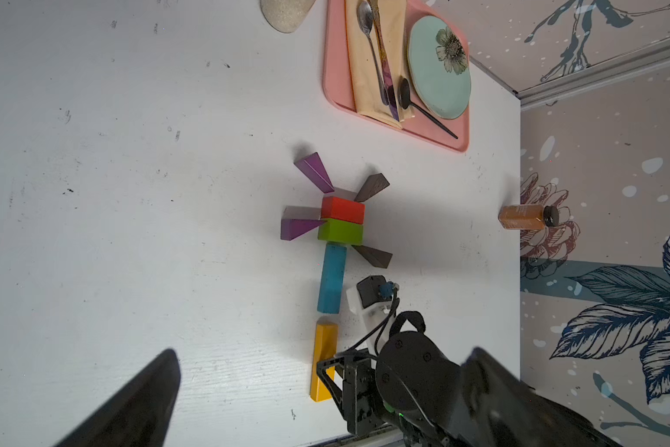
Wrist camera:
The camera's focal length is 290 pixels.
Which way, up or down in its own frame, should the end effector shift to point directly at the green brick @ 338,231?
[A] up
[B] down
B
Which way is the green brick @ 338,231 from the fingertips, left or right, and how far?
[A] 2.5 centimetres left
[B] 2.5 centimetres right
B
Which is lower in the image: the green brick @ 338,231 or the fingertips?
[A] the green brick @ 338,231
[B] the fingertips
B
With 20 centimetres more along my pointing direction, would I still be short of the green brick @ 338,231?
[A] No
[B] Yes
B
